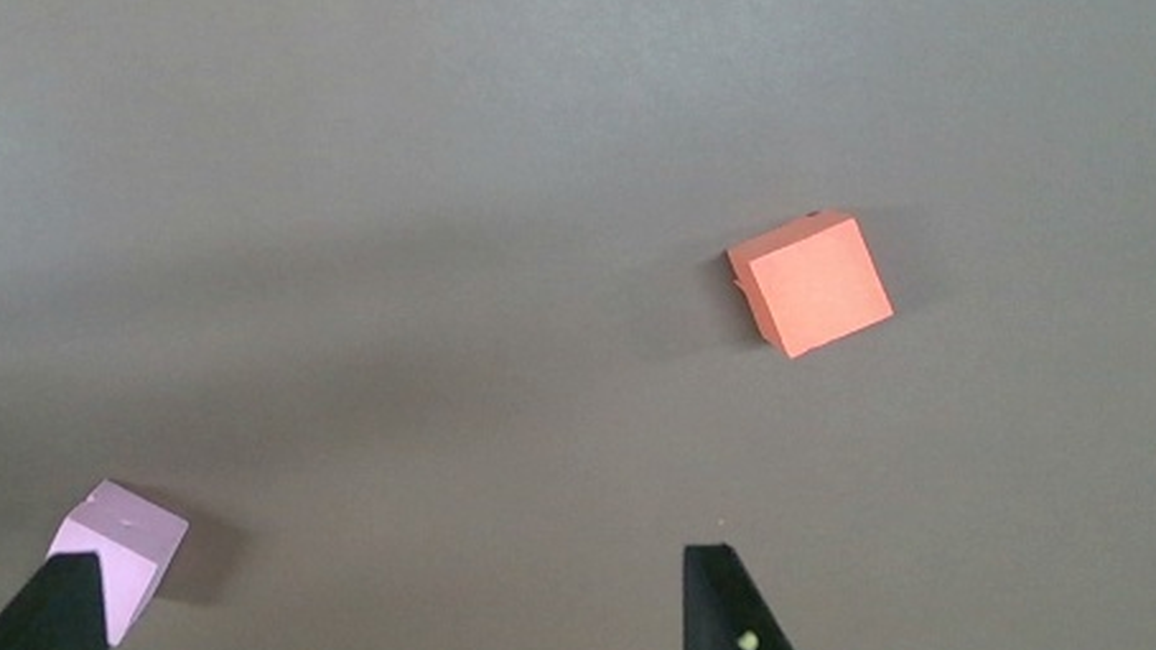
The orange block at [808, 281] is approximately 6.8 cm in width.
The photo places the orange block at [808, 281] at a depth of 53.5 cm.
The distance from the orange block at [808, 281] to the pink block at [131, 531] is 42.2 cm.
